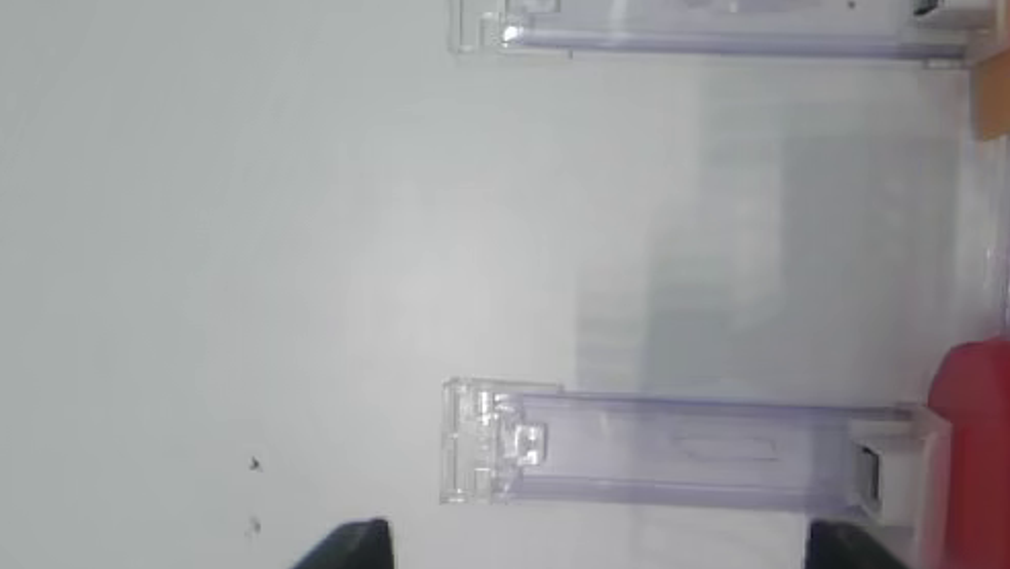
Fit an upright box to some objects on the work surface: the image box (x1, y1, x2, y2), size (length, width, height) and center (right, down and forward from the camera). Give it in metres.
clear plastic rail: [441, 378, 948, 532]; [0.144, 0.040, 0.047]; [0.050, 0.054, 0.289] m

